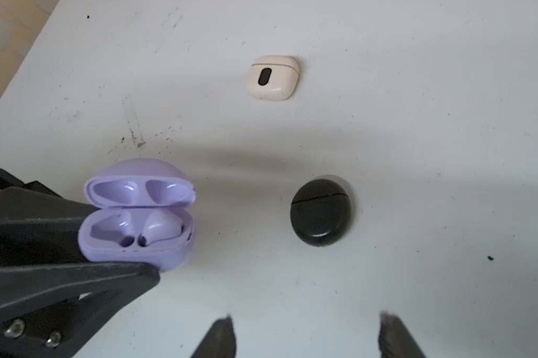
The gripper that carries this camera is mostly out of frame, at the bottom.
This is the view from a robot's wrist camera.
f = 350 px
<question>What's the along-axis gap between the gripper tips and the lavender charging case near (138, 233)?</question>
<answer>Around 6.2 centimeters.</answer>
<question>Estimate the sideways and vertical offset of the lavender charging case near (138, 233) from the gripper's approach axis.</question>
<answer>Left: 7.3 centimeters and down: 2.1 centimeters.</answer>
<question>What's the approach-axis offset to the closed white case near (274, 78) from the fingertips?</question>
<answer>Around 27.0 centimeters.</answer>
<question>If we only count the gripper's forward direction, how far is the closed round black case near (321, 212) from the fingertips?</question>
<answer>Around 15.6 centimeters.</answer>
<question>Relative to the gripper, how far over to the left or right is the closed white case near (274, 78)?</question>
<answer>Left: 2.7 centimeters.</answer>
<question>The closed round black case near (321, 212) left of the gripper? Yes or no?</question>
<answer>No.</answer>
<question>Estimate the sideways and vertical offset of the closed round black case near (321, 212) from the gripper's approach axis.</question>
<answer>Right: 1.5 centimeters and down: 8.4 centimeters.</answer>
